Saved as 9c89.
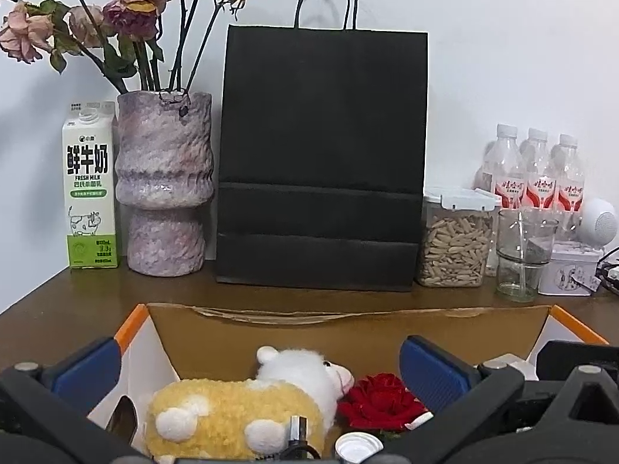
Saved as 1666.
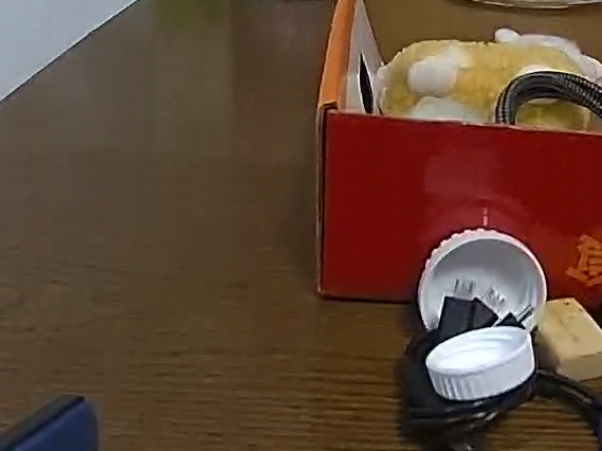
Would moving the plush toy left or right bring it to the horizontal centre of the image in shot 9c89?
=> right
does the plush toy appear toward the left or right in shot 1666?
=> right
